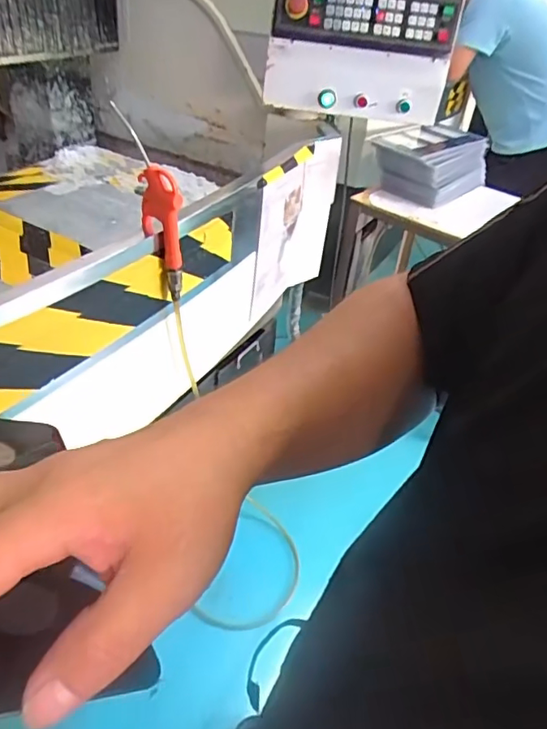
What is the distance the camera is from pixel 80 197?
1135 millimetres

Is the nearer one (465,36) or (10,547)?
(10,547)

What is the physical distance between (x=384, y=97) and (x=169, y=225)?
2.415ft

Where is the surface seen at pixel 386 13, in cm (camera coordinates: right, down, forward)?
(23.4, -72.5, 107.8)

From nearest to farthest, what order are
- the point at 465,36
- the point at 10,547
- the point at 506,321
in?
the point at 10,547 < the point at 506,321 < the point at 465,36

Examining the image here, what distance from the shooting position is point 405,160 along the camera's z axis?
152.1 cm

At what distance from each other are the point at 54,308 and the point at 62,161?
79.6 cm

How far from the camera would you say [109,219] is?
104.9 cm

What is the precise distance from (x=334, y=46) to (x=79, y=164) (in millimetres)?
639

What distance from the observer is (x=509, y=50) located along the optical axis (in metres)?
1.890

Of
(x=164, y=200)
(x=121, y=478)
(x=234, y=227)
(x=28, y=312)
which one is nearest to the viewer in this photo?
(x=121, y=478)

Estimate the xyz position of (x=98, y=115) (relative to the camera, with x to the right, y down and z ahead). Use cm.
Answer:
(-54.0, -76.7, 160.1)

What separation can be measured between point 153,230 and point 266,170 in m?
0.321

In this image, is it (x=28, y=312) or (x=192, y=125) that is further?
(x=192, y=125)

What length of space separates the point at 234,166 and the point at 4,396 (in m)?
1.104

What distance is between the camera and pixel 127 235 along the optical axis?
3.317 ft

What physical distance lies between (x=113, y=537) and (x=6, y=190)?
3.740ft

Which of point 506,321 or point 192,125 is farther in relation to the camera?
point 192,125

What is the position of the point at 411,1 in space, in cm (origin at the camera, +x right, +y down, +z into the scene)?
(28.2, -74.5, 106.9)

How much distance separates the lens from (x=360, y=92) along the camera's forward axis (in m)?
1.168

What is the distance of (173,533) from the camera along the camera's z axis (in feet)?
0.672

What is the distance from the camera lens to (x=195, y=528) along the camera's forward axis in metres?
0.211

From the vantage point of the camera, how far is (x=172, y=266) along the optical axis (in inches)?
29.78
